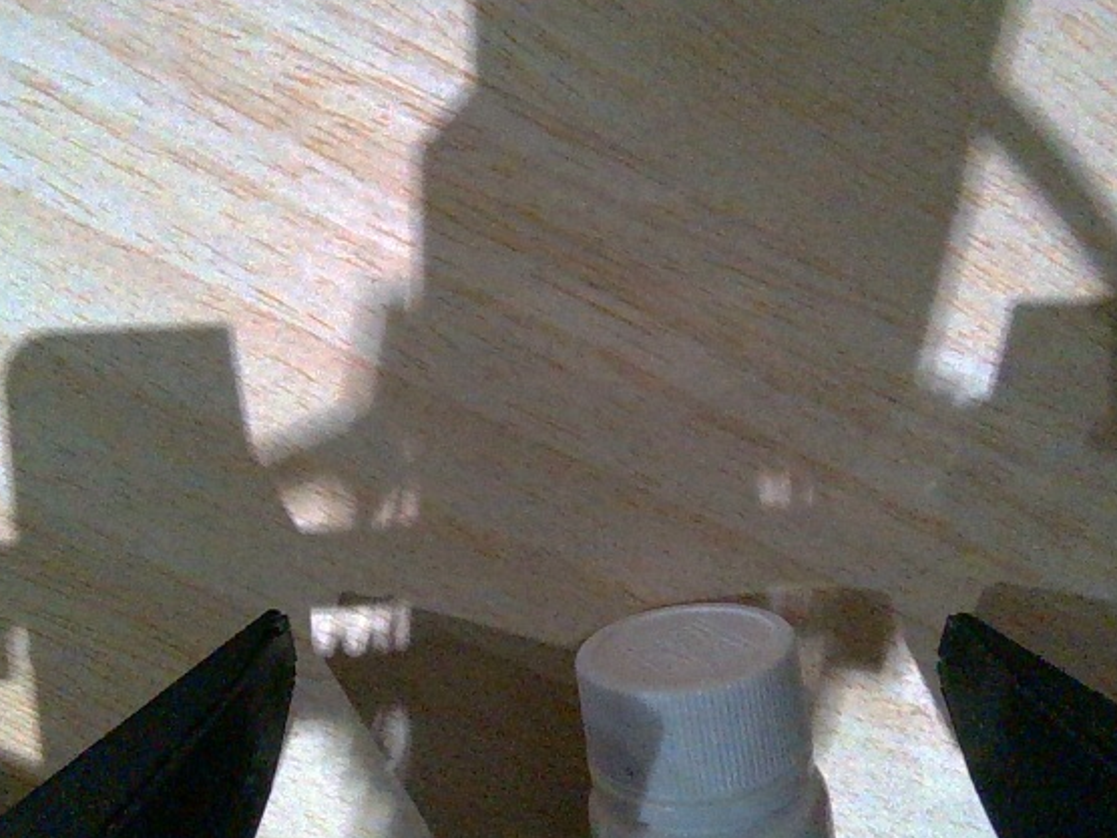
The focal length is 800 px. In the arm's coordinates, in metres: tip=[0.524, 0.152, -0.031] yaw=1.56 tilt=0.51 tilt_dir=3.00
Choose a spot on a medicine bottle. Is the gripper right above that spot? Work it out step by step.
Medicine bottle: at (692, 704)
Spot straight below the gripper: (608, 638)
Error right in the picture ≈ 0.008 m
Error up in the picture ≈ -0.005 m
Picture right, in the arm's axes = (cos(yaw), sin(yaw)) = (cos(1.56), sin(1.56)) = (0.011, 1.000)
Picture up, in the arm's axes = (-sin(yaw), cos(yaw)) = (-1.000, 0.011)
Move = error right × picture right + error up × picture up = 0.008 × (0.011, 1.000) + (-0.005) × (-1.000, 0.011) = (0.005, 0.008) m
Goal = tip + move = (0.524, 0.152) + (0.005, 0.008) = (0.529, 0.160) m
Distance to move = √(0.005² + 0.008²) = 0.009 m
Lined up (within 0.02 m)? 0.009 < 0.02, so yes
